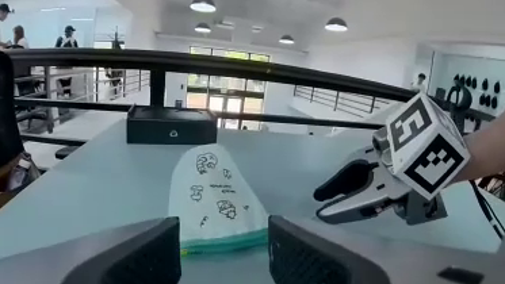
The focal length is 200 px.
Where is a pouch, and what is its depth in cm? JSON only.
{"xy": [214, 196], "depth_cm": 27.8}
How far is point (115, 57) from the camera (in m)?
0.71
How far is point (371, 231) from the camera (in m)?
0.27
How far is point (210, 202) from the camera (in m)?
0.27
